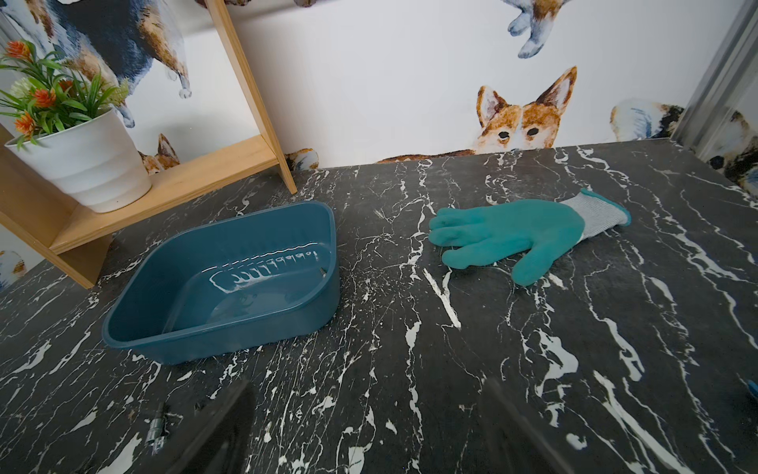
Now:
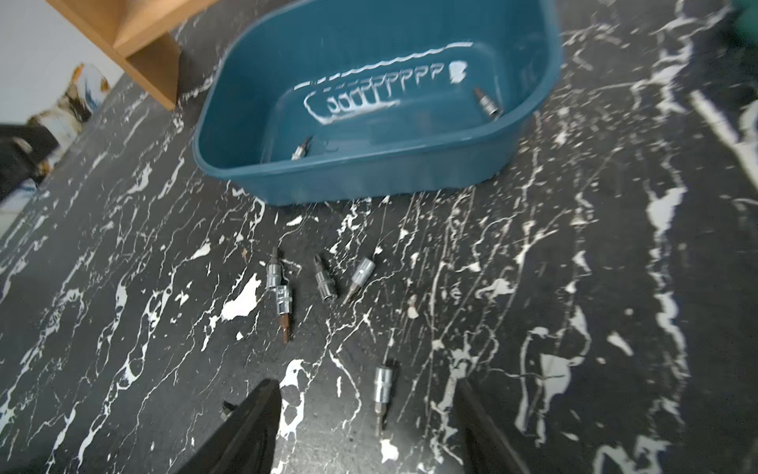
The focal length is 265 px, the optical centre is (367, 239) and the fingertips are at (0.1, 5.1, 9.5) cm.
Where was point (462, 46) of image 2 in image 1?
[316, 244]
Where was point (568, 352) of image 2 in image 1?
[364, 441]
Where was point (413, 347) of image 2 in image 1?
[264, 468]
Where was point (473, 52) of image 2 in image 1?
[321, 247]
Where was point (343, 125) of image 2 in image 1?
[241, 293]
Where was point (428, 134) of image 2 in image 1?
[290, 298]
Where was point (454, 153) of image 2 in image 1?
[299, 312]
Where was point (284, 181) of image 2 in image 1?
[179, 344]
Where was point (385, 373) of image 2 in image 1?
out of view
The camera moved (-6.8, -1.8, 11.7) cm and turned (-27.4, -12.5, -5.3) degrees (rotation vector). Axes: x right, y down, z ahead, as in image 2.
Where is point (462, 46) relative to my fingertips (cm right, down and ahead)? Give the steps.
Match in image 1: (316, 244)
Lens distortion: small
Without the rotation = (316, 244) rotated by (27.4, 12.5, 5.3) degrees = (379, 106)
Parallax in x = 379 - 462 = -83 px
Pixels from centre = 379 - 367 = 12 px
Depth = (focal length * move right - pixels from centre * move ahead) / parallax = (265 * (-6.8) - 12 * 11.7) / (-83) = (-1802 - 140.4) / (-83) = -1942.4 / (-83) = 23.4 cm
Right of the camera: about 8.5 cm
Down from the camera: about -16.0 cm
From the fingertips = (right, down, depth) - fingertips = (8.5, -16.0, 23.4) - (0.1, 5.1, 9.5) = (8.4, -21.1, 13.9) cm
Between the fingers? no
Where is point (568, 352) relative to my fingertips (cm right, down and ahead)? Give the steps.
Match in image 1: (364, 441)
Lens distortion: small
Without the rotation = (364, 441) rotated by (27.4, 12.5, 5.3) degrees = (408, 288)
Parallax in x = 408 - 568 = -160 px
Pixels from centre = 408 - 367 = 41 px
Depth = (focal length * move right - pixels from centre * move ahead) / parallax = (265 * (-6.8) - 41 * 11.7) / (-160) = (-1802 - 479.7) / (-160) = -2281.7 / (-160) = 14.3 cm
Right of the camera: about 10.9 cm
Down from the camera: about 5.6 cm
From the fingertips = (right, down, depth) - fingertips = (10.9, 5.6, 14.3) - (0.1, 5.1, 9.5) = (10.8, 0.5, 4.8) cm
Between the fingers? no
